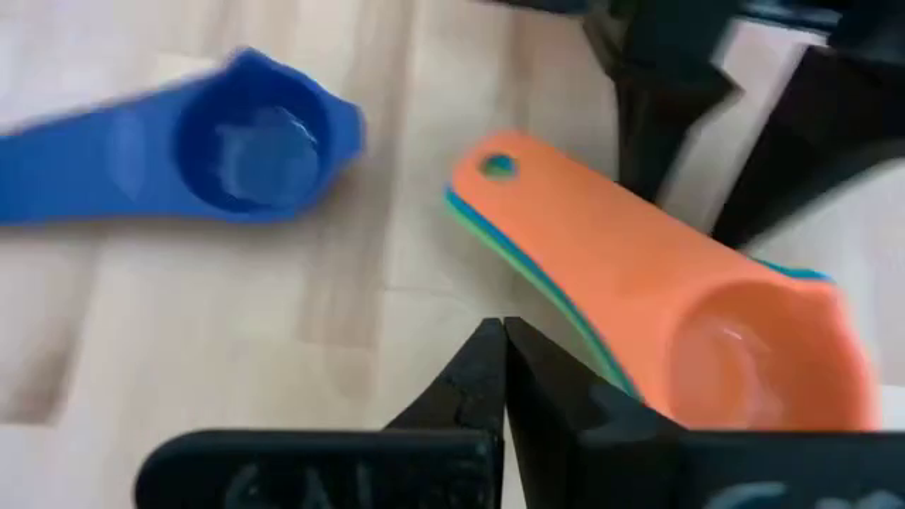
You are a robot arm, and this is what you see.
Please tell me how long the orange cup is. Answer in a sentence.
At its longest, the orange cup measures roughly 0.113 m.

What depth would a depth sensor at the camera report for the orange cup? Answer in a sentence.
The distance between the camera and the orange cup comes out to 0.139 m.

